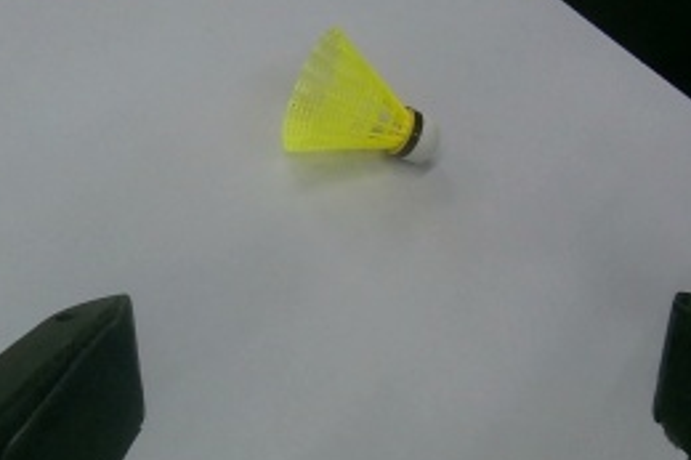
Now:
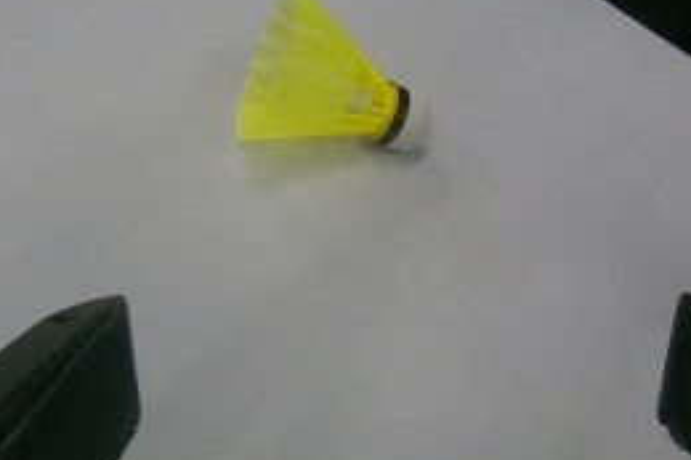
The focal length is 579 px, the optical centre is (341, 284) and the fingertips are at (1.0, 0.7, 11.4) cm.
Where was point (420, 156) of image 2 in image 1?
[430, 167]
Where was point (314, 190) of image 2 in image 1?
[343, 193]
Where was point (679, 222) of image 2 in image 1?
[645, 229]
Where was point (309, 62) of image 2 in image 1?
[343, 89]
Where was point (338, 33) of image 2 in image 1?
[368, 69]
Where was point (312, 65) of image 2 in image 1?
[345, 91]
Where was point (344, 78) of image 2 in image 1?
[371, 103]
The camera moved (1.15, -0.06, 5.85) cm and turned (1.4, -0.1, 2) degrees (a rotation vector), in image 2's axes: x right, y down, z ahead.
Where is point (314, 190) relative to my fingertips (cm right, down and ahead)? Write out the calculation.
Same point in image 1: (343, 193)
Lens distortion: small
Corrected for the turn = (343, 193) rotated by (-1.4, 0.1, -2) degrees = (341, 207)
Disparity in x = 341 - 314 = 27 px
Pixels from centre = 341 - 341 = 0 px
Depth = (focal length * move right - pixels from centre * move ahead) / disparity = (579 * 1.15 - 0 * 5.85) / 27 = (665.85 - 0) / 27 = 665.85 / 27 = 24.7 cm
Right of the camera = (x - centre x) * depth / focal length = (314 - 341) * 24.7 / 579 = -1.2 cm
Down from the camera = (y - centre y) * depth / focal length = (190 - 284) * 24.7 / 579 = -4.0 cm
Offset = (right, down, depth) - fingertips = (-1.2, -4.0, 24.7) - (1.0, 0.7, 11.4) = (-2.2, -4.7, 13.3) cm
Between the fingers? no
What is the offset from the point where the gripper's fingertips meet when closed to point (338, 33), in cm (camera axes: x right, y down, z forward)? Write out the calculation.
Same point in image 1: (368, 69)
Lens distortion: small
Corrected for the turn = (368, 69) rotated by (-1.4, 0.1, -2) degrees = (362, 84)
Disparity in y = 84 - 33 = 51 px
Pixels from centre = 84 - 284 = -200 px
Depth = (focal length * move down - pixels from centre * move ahead) / disparity = (579 * (-0.06) - (-200) * 5.85) / 51 = (-34.74 - (-1170)) / 51 = 1135.26 / 51 = 22.3 cm
Right of the camera = (x - centre x) * depth / focal length = (338 - 341) * 22.3 / 579 = -0.1 cm
Down from the camera = (y - centre y) * depth / focal length = (33 - 284) * 22.3 / 579 = -9.7 cm
Offset = (right, down, depth) - fingertips = (-0.1, -9.7, 22.3) - (1.0, 0.7, 11.4) = (-1.1, -10.4, 10.9) cm
Between the fingers? no
